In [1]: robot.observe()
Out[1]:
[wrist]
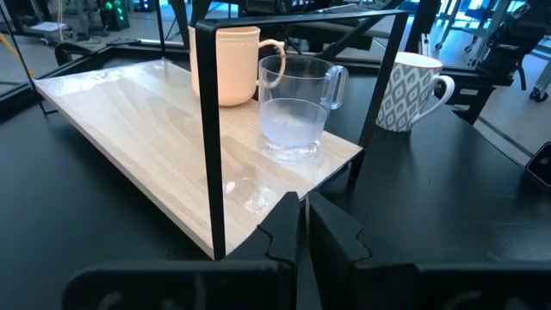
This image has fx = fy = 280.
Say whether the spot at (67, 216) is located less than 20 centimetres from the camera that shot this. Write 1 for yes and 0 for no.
0

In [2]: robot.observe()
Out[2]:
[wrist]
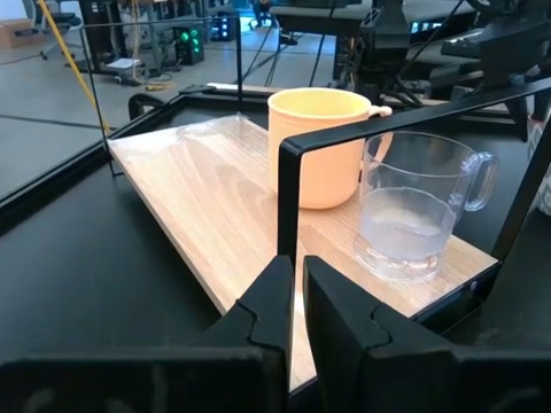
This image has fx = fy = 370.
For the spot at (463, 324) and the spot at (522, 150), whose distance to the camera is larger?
Looks like the spot at (522, 150).

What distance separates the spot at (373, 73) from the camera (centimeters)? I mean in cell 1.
Estimated at 70.5 centimetres.

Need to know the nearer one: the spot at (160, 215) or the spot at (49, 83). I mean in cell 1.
The spot at (160, 215), by the look of it.

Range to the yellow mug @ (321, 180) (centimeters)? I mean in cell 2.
That's 31.9 centimetres.

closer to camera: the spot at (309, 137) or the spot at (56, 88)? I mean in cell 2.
The spot at (309, 137) is closer to the camera.

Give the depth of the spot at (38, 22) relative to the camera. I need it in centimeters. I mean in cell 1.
The spot at (38, 22) sits about 420.5 centimetres away.

